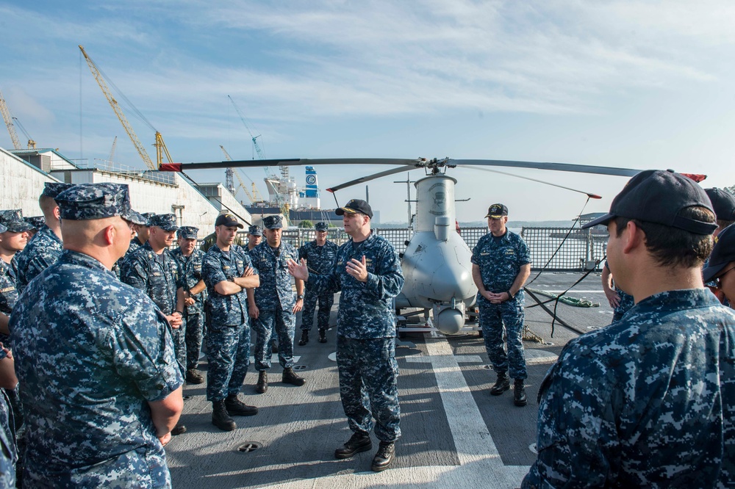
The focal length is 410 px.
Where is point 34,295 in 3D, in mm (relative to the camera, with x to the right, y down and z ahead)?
(-1329, 204, 1652)

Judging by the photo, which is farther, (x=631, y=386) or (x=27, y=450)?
(x=27, y=450)

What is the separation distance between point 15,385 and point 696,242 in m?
2.89

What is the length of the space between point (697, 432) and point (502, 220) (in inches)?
150

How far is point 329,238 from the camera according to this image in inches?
609

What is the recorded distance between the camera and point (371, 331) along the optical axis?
10.6 ft

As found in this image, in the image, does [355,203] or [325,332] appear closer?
[355,203]

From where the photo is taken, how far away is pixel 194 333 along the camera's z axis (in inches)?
213

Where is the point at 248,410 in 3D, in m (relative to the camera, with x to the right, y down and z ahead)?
(-1.16, 1.63, 4.05)

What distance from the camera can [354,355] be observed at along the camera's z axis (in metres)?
3.34

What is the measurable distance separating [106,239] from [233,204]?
42300 millimetres

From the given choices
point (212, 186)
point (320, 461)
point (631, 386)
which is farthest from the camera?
point (212, 186)

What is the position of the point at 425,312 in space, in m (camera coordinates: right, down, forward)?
(0.92, 1.09, 6.62)

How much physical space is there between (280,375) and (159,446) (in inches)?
137

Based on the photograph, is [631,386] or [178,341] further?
[178,341]

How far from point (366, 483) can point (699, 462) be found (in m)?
2.38

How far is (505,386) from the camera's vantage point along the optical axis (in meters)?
4.43

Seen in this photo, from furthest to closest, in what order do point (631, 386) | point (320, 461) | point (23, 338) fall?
point (320, 461), point (23, 338), point (631, 386)

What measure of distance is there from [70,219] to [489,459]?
10.3ft

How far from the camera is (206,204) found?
41188mm

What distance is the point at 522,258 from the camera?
14.7ft

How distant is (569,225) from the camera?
1611cm

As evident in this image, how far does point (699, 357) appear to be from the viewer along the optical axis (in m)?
1.02
